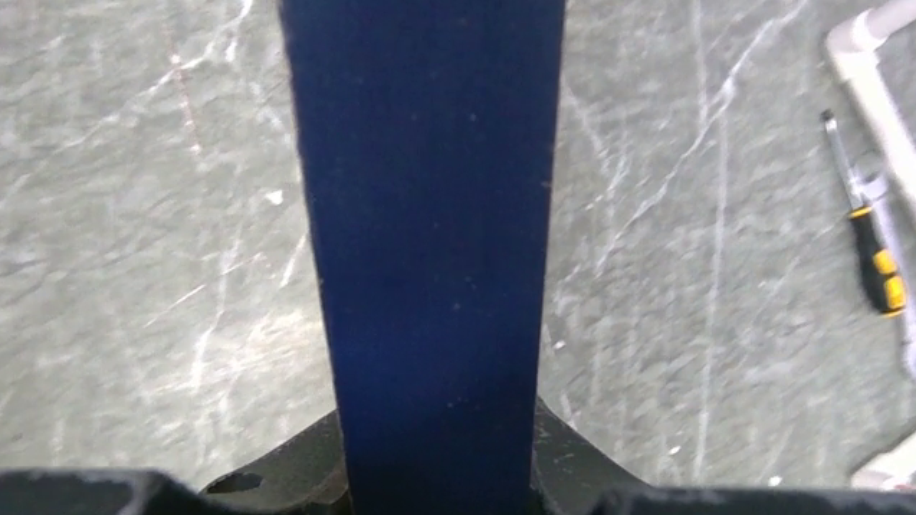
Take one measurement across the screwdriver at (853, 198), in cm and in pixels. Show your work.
Physical size ≈ 20.3 cm
Edge pixels: (825, 111), (893, 316)
Apparent size = √((893 − 825)² + (316 − 111)²) = 216 px
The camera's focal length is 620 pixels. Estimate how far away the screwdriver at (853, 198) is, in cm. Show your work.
Distance = focal length × physical size ÷ apparent size = 620 × 20.3 ÷ 216 = 58.3 cm
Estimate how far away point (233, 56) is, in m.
0.480
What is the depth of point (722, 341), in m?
0.560
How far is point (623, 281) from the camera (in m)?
0.534
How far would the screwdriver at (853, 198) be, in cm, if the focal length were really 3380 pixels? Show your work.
Distance = focal length × physical size ÷ apparent size = 3380 × 20.3 ÷ 216 = 317.7 cm
